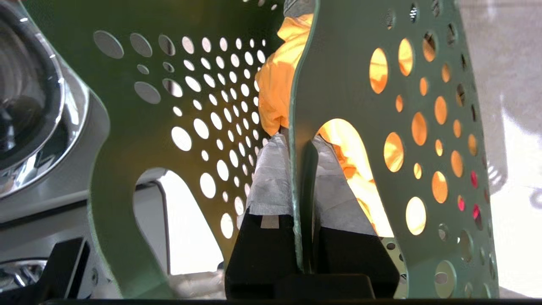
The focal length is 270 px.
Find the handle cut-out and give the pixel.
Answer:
(351, 169)

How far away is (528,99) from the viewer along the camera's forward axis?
0.552m

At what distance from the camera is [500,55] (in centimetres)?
57.3

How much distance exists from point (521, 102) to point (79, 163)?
1114 millimetres

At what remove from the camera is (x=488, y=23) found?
1.896ft

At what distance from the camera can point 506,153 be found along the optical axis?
1.890 feet

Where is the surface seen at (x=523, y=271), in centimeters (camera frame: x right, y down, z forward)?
(54.3, 26.7, 58.4)

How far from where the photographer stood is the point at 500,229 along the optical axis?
0.593 metres

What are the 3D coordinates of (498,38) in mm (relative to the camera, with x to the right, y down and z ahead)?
(475, -230, 573)

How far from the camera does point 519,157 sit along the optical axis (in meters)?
0.564

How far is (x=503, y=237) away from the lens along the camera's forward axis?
0.593 m

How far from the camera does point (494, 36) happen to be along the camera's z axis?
57.5 cm
